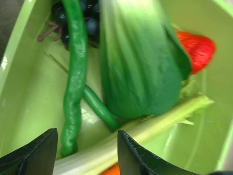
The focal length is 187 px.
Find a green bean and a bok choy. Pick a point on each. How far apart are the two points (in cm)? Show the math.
Green bean: at (75, 80), depth ≈ 21.1 cm
Bok choy: at (139, 62), depth ≈ 18.7 cm
Offset in the image plane ≈ 6.9 cm
Depth offset = 21.1 − 18.7 = 2.4 cm
Straight-line distance = √(offset in the image plane² + depth offset²) = √(6.9² + 2.4²) = 7.3 cm
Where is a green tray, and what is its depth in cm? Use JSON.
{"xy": [3, 102], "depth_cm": 17.6}
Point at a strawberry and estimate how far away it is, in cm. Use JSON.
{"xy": [197, 47], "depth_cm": 24.4}
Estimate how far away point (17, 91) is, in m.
0.205
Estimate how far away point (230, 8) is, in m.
0.219
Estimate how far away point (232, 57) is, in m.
0.251
